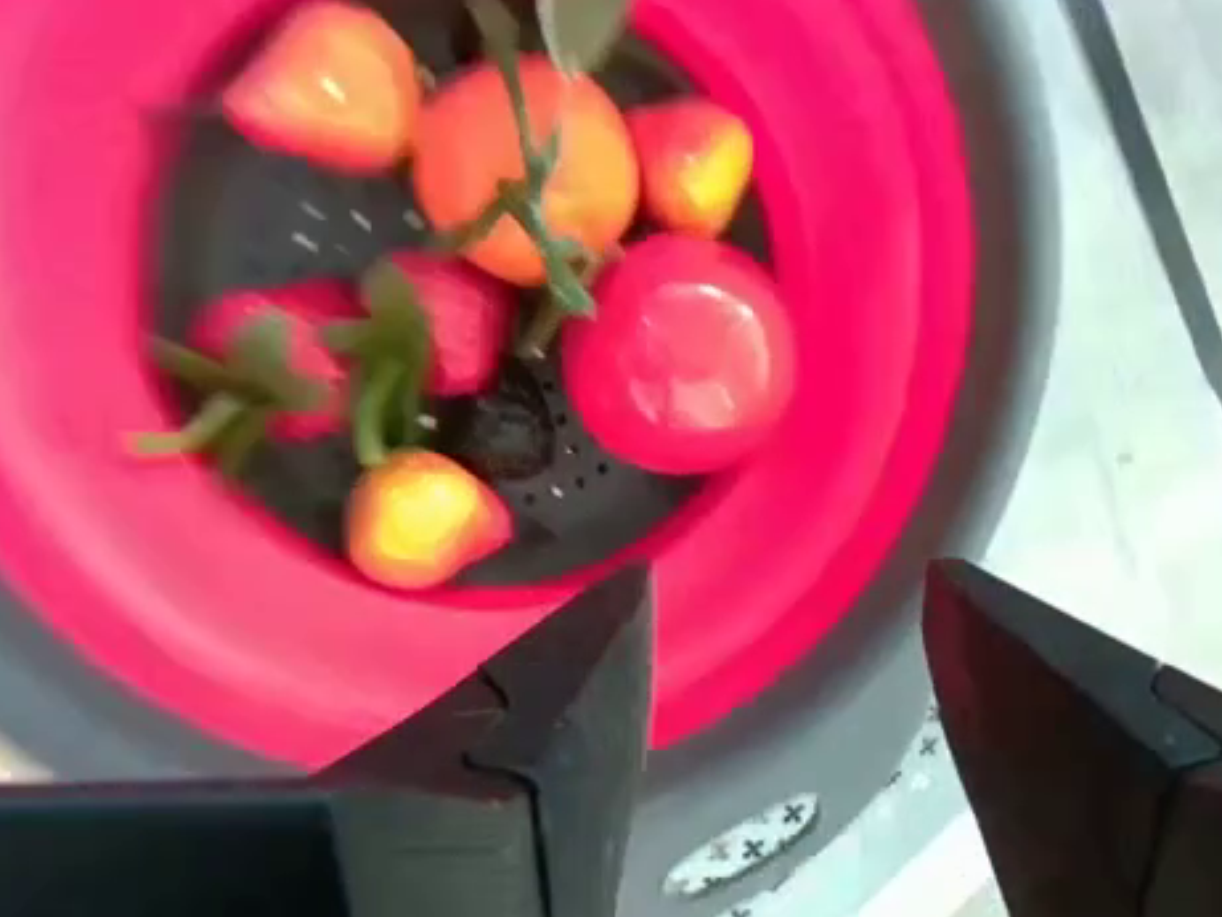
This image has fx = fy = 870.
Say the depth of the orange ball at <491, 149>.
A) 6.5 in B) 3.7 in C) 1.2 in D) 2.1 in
A
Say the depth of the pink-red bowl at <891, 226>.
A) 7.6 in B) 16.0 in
A
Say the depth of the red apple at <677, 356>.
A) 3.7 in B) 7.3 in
B
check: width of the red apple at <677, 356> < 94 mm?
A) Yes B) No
A
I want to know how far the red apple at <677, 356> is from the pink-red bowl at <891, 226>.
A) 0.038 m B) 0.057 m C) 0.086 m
B
